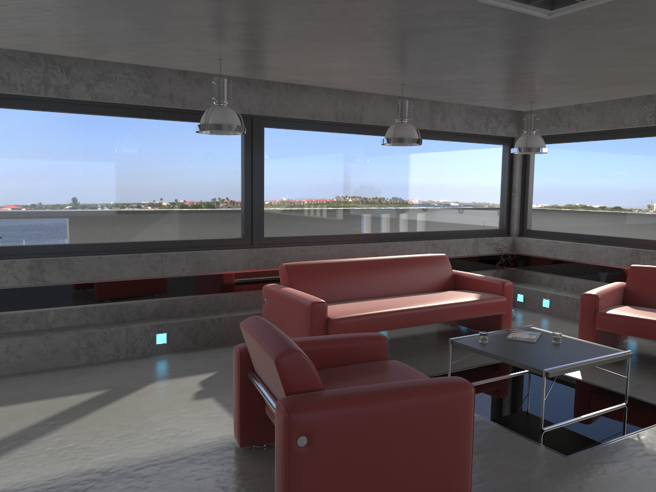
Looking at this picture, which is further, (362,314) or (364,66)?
(362,314)

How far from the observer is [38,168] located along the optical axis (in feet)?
17.6

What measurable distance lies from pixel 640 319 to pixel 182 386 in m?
4.13

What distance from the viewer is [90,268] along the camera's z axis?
18.1ft

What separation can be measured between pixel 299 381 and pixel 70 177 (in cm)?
385

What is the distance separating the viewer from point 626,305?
6.03m

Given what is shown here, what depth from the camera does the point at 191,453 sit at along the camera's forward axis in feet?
11.6

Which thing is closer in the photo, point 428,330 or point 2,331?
point 2,331

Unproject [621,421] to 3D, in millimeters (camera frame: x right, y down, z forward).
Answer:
(2129, 1277, 4127)

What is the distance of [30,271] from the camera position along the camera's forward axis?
5.27 m

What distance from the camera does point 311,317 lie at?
16.4 feet

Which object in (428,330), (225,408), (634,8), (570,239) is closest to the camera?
(634,8)

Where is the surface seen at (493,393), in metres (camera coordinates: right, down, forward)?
(1.36, 1.21, 4.66)

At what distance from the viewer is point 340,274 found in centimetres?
605

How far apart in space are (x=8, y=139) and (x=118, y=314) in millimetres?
1919

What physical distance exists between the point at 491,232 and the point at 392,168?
6.70ft

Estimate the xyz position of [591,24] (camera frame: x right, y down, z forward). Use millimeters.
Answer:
(1558, -1308, 3358)

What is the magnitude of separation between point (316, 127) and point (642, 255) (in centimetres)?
427

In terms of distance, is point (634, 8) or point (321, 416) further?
point (634, 8)

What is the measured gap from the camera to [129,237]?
19.2 ft

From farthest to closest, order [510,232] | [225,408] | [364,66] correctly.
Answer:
[510,232] → [364,66] → [225,408]

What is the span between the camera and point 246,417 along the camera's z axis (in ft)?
11.6

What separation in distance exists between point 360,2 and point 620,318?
13.0 ft
